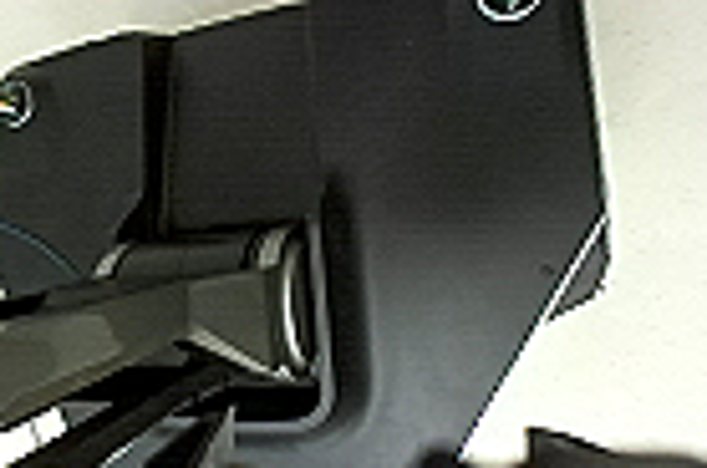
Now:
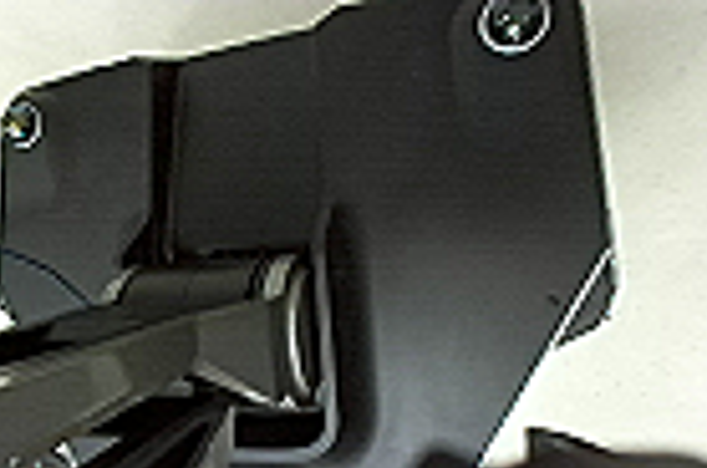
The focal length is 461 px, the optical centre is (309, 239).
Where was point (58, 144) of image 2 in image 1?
[50, 123]
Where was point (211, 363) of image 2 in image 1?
[204, 328]
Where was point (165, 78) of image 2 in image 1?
[158, 53]
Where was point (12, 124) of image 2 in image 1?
[2, 103]
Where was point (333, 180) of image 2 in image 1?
[327, 152]
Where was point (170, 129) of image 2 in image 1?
[163, 105]
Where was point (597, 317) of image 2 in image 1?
[592, 287]
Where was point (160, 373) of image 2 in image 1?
[151, 336]
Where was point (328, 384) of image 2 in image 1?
[322, 355]
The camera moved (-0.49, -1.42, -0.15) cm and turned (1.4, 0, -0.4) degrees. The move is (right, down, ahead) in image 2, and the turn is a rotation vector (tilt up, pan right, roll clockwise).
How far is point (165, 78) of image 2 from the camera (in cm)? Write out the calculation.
In image 1: (158, 53)
Lens distortion: small
With the camera's turn undone = (158, 53) rotated by (-1.4, 0, 0.4) degrees = (161, 65)
Shift in y = 65 - 78 = -13 px
Pixels from centre = 65 - 239 = -174 px
Depth = (focal length * move down - pixels from centre * move ahead) / shift = (461 * (-1.42) - (-174) * (-0.15)) / (-13) = (-654.62 - 26.1) / (-13) = -680.72 / (-13) = 52.4 cm
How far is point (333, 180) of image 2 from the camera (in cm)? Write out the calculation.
In image 1: (327, 152)
Lens distortion: small
With the camera's turn undone = (327, 152) rotated by (-1.4, 0, 0.4) degrees = (327, 164)
Shift in y = 164 - 180 = -16 px
Pixels from centre = 164 - 239 = -75 px
Depth = (focal length * move down - pixels from centre * move ahead) / shift = (461 * (-1.42) - (-75) * (-0.15)) / (-16) = (-654.62 - 11.25) / (-16) = -665.87 / (-16) = 41.6 cm
